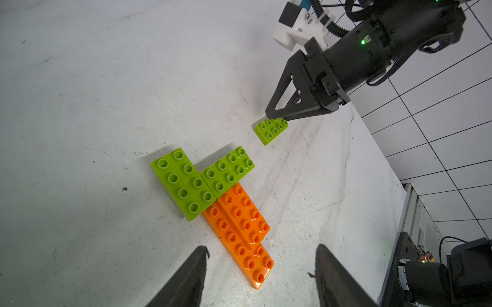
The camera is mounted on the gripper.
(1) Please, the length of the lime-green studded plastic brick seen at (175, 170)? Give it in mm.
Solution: I make the lime-green studded plastic brick seen at (175, 170) about 62 mm.
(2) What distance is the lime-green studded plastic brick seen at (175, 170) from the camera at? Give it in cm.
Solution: About 16.6 cm from the camera.
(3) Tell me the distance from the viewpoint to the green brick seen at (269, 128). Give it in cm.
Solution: 27.3 cm from the camera.
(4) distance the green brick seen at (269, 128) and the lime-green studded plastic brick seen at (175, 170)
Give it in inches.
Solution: roughly 6.1 in
